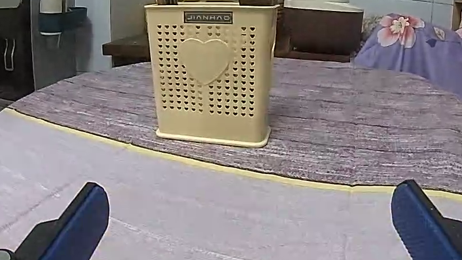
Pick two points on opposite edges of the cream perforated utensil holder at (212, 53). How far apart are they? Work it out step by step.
Actual size ≈ 13.2 cm
Opposite edges: (152, 69), (271, 76)
Size in the image = √((271 - 152)² + (76 - 69)²) = 119 px
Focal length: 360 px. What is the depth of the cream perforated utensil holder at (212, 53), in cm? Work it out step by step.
Distance from the camera = focal length · actual size / size in the image = 360 · 13.2 / 119 = 39.9 cm
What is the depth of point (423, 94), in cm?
57.1
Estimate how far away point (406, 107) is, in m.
0.517
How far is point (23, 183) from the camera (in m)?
0.279
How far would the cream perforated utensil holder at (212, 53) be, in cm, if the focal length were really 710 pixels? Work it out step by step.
Distance from the camera = focal length · actual size / size in the image = 710 · 13.2 / 119 = 78.8 cm
